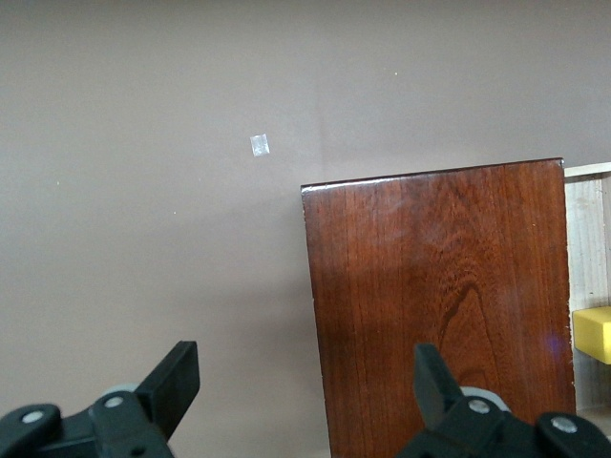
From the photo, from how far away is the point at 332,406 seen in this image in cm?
37.2

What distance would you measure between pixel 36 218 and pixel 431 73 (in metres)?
0.64

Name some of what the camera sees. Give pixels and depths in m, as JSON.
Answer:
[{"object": "block", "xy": [592, 335], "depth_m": 0.432}]

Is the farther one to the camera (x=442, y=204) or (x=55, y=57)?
(x=55, y=57)

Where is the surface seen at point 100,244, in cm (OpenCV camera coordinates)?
(-31.8, 1.8, 56.3)

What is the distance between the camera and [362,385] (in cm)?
37.1

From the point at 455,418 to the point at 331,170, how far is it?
48.0 centimetres

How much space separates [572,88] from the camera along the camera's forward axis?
21.58 inches

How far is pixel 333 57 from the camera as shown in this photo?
542 millimetres

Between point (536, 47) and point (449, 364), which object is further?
point (536, 47)

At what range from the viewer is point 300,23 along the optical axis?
21.17 inches

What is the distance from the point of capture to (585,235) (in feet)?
1.49

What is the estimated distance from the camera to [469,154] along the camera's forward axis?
556 millimetres

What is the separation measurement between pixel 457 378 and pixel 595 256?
251 millimetres

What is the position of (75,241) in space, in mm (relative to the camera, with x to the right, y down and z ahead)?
(-357, 13, 563)

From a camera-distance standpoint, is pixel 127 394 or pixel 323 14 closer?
pixel 127 394

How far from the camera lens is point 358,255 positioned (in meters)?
0.36

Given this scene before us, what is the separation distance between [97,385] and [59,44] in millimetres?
521
